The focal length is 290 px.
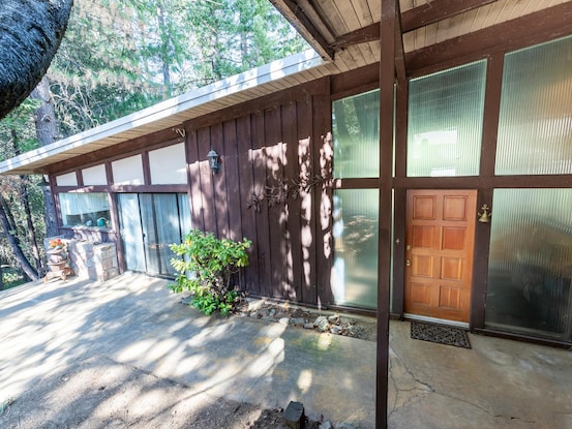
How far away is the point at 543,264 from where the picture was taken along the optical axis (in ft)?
9.97

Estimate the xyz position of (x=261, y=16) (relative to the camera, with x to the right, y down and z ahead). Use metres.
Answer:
(-0.79, -6.21, 8.92)

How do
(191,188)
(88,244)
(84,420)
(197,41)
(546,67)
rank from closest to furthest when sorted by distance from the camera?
(84,420) < (546,67) < (191,188) < (88,244) < (197,41)

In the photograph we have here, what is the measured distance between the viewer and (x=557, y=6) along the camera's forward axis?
8.81 feet

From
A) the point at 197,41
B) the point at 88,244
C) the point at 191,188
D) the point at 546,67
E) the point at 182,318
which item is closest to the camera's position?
the point at 546,67

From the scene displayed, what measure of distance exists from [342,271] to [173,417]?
2.50 metres

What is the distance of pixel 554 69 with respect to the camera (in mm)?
2799

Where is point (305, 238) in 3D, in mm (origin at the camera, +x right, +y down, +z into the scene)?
(271, 333, 4005)

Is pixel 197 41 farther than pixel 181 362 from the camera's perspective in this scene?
Yes

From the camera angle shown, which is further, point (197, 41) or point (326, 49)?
point (197, 41)

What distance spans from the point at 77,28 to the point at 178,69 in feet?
10.9

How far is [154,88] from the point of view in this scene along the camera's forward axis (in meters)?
7.87

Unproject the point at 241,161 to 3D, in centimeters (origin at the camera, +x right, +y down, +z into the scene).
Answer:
(-67, -79, 429)

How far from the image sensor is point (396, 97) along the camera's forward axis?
3.38m

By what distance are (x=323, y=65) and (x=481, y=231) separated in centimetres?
255

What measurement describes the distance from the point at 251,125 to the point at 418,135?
2212 millimetres

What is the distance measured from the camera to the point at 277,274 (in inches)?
168

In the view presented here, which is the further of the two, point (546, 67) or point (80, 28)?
point (80, 28)

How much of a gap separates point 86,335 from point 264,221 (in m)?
2.76

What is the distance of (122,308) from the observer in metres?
4.39

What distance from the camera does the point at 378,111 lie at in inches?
137

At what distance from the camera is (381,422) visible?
2.00 metres

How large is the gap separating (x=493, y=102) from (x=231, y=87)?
114 inches
